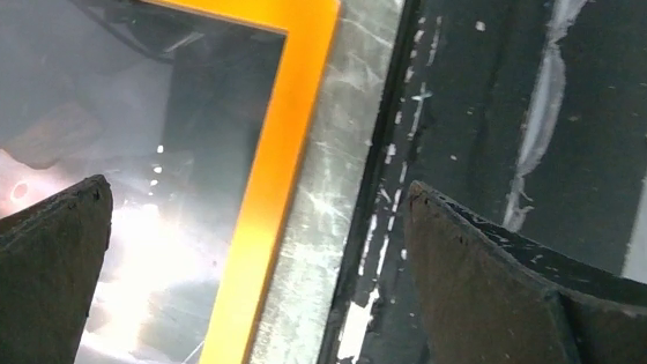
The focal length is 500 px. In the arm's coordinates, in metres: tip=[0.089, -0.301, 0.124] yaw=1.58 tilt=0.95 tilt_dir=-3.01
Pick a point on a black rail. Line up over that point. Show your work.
Black rail: pixel (482, 81)
Where the gripper would land: (302, 176)
Error right in the picture ≈ 0.088 m
Error up in the picture ≈ 0.047 m
Picture right, in the arm's axes = (cos(yaw), sin(yaw)) = (cos(1.58), sin(1.58)) = (-0.009, 1.000)
Picture up, in the arm's axes = (-sin(yaw), cos(yaw)) = (-1.000, -0.009)
Move = error right × picture right + error up × picture up = 0.088 × (-0.009, 1.000) + 0.047 × (-1.000, -0.009) = (-0.048, 0.088) m
Target = tip + move = (0.089, -0.301) + (-0.048, 0.088) = (0.041, -0.213) m
Length of the move = √((-0.048)² + 0.088²) = 0.100 m
Lined up before moving (within 0.02 m)? 0.100 ≥ 0.02, so no
